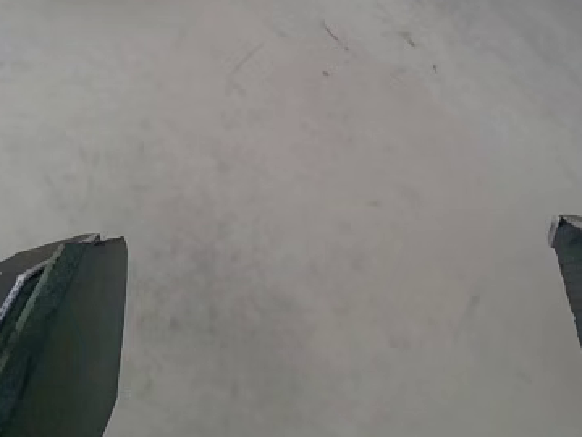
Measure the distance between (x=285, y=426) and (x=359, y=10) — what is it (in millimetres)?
167

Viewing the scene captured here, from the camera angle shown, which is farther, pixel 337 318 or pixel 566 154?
pixel 566 154

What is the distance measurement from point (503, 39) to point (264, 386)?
201 mm

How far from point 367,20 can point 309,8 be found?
0.025m

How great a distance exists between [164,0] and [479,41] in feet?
0.448

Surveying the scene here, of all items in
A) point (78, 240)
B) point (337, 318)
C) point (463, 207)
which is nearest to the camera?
point (78, 240)

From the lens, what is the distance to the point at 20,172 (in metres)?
0.153

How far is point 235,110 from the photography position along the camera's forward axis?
19.2 cm

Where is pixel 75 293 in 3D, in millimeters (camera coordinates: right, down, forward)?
(-26, 9, 76)

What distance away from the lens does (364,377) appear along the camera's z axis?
158 mm

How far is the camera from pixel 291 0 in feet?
0.765

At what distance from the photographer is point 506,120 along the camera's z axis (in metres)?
0.245

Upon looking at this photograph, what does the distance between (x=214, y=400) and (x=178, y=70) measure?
0.330ft

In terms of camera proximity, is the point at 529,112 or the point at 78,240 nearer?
the point at 78,240

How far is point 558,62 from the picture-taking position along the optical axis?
286 millimetres

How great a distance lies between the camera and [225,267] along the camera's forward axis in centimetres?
16.0

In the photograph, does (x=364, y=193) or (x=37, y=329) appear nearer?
(x=37, y=329)

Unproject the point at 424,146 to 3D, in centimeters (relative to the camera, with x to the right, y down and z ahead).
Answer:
(4.5, -2.4, 21.8)

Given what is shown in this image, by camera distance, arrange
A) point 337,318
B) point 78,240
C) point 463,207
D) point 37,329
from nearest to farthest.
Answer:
point 37,329 < point 78,240 < point 337,318 < point 463,207

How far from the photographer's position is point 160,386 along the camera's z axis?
13.7 centimetres

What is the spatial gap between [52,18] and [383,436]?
14.6 cm

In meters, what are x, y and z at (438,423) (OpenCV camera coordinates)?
(0.036, 0.050, 0.158)

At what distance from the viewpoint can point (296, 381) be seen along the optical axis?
15.0cm
